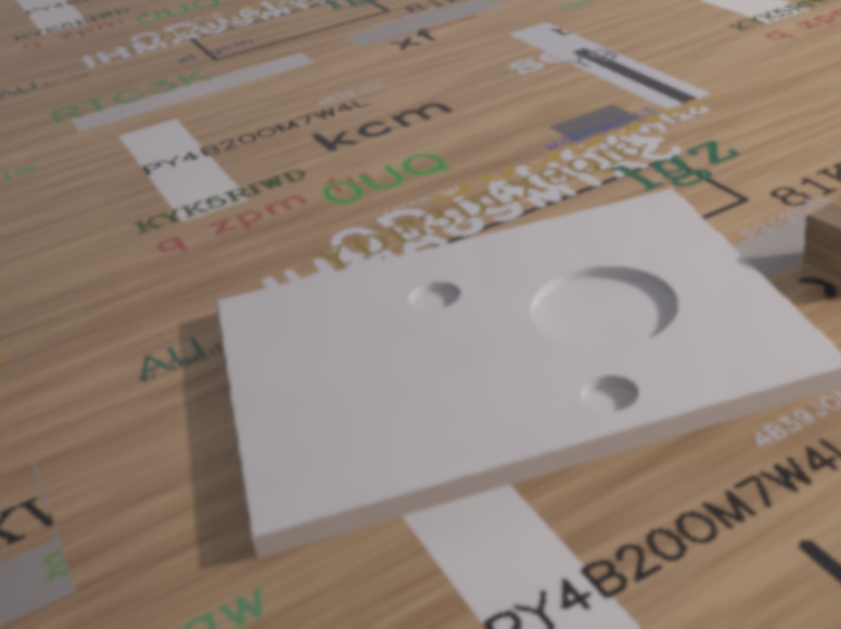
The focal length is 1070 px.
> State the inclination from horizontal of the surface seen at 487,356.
around 0 degrees
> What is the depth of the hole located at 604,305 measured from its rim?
around 4 millimetres
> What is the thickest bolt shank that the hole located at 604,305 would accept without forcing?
around 51 millimetres
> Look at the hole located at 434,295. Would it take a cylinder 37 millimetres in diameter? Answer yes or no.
no
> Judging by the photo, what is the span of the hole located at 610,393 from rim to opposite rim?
around 18 millimetres
